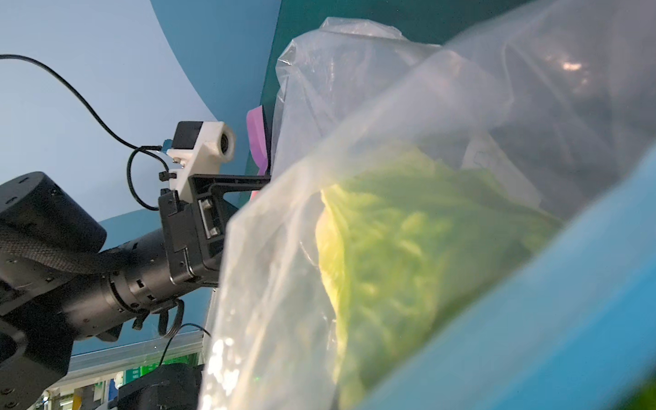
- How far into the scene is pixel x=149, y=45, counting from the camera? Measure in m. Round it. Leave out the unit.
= 0.46
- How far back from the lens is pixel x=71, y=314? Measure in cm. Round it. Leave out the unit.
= 25
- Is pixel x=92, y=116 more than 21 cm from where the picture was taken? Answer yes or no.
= Yes.
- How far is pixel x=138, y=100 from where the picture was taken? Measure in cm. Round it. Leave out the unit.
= 50
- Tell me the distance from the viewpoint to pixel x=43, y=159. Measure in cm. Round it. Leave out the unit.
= 51
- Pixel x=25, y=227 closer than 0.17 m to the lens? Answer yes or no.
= No.
